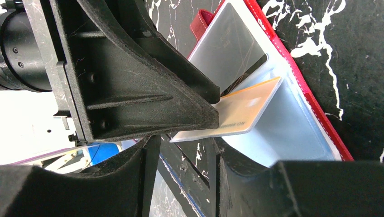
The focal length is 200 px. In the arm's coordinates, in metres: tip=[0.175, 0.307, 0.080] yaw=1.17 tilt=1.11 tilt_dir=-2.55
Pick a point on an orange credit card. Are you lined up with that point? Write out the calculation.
Orange credit card: pixel (253, 106)
Going straight down, the gripper lands at: (243, 116)
Gap right in the picture ≈ 0.044 m
Gap up in the picture ≈ 0.030 m
Picture right, in the arm's axes = (cos(yaw), sin(yaw)) = (cos(1.17), sin(1.17)) = (0.390, 0.921)
Picture up, in the arm's axes = (-sin(yaw), cos(yaw)) = (-0.921, 0.390)
Move = gap right * picture right + gap up * picture up = 0.044 * (0.390, 0.921) + 0.030 * (-0.921, 0.390) = (-0.010, 0.052) m
Target = tip + move = (0.175, 0.307) + (-0.010, 0.052) = (0.165, 0.359) m
Distance to move = sqrt((-0.010)^2 + 0.052^2) = 0.053 m
Lined up (within 0.02 m)? 0.053 >= 0.02, so no
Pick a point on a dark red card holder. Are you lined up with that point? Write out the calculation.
Dark red card holder: pixel (201, 25)
Going straight down, the gripper lands at: (243, 116)
Gap right in the picture ≈ -0.049 m
Gap up in the picture ≈ 0.079 m
Picture right, in the arm's axes = (cos(yaw), sin(yaw)) = (cos(1.17), sin(1.17)) = (0.390, 0.921)
Picture up, in the arm's axes = (-sin(yaw), cos(yaw)) = (-0.921, 0.390)
Move = gap right * picture right + gap up * picture up = -0.049 * (0.390, 0.921) + 0.079 * (-0.921, 0.390) = (-0.092, -0.014) m
Target = tip + move = (0.175, 0.307) + (-0.092, -0.014) = (0.083, 0.293) m
Distance to move = sqrt((-0.092)^2 + (-0.014)^2) = 0.093 m
Lined up (within 0.02 m)? 0.093 >= 0.02, so no
